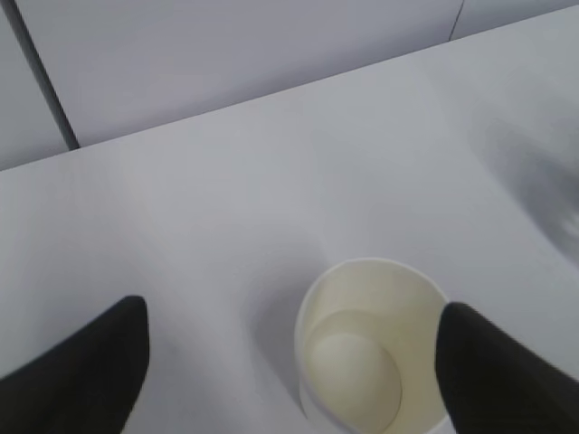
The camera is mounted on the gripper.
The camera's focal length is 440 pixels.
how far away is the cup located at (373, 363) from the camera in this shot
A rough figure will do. ~0.27 m.
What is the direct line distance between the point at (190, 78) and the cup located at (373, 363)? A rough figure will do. ~0.27 m.
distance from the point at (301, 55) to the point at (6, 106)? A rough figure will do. ~0.25 m.
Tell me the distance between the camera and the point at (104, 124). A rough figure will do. ~0.38 m.
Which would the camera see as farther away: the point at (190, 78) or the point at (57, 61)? The point at (190, 78).
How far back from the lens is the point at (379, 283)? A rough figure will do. ~0.23 m.
